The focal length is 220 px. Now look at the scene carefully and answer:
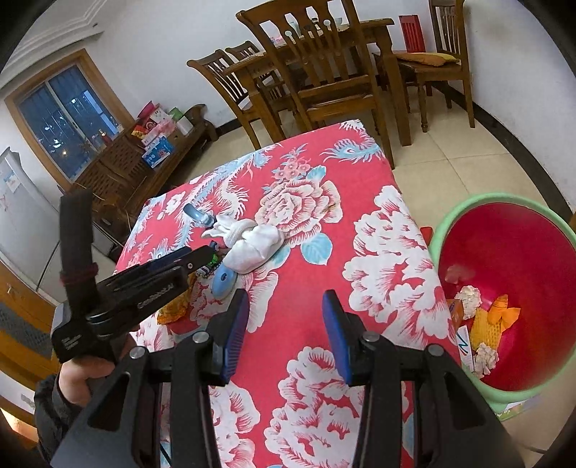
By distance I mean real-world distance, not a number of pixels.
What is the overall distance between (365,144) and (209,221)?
0.859ft

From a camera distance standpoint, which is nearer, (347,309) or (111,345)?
(111,345)

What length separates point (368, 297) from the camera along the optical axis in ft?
0.551

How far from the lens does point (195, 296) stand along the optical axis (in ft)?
0.808

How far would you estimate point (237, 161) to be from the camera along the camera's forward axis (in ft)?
1.424

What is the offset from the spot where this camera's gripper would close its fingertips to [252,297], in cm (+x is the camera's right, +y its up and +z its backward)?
(-3.4, -2.3, -8.3)

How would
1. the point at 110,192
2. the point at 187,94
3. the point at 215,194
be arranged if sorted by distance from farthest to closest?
the point at 187,94
the point at 110,192
the point at 215,194

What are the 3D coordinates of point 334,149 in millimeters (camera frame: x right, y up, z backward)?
(76, 139, -321)

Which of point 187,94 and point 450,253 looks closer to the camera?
point 450,253

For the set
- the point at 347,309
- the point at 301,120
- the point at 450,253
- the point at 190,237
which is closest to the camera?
the point at 347,309

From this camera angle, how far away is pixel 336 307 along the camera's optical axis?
0.102 meters

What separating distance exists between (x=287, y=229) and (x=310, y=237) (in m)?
0.033

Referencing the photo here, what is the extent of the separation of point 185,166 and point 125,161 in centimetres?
75.5

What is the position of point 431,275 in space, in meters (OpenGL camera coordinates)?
(0.120, -0.031, -0.153)

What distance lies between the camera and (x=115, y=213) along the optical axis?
4.276ft

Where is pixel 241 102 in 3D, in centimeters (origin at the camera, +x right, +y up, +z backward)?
(-31.1, 94.6, -131.0)

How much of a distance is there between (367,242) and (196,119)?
2745 mm

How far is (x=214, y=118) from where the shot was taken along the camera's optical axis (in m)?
2.339

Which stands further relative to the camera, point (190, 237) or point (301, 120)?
point (301, 120)

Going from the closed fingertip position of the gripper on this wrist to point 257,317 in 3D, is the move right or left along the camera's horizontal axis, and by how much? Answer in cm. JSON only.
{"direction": "left", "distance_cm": 2.8}

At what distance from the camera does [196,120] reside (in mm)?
2240

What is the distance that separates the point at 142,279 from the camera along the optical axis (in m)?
0.143

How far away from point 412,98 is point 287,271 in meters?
1.999

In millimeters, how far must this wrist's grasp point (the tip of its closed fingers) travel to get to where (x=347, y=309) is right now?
67

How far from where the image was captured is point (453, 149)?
2.980 feet

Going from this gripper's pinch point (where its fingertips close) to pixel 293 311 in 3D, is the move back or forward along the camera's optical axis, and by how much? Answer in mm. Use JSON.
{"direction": "forward", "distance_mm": 59}

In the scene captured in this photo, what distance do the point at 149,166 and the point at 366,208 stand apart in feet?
8.422
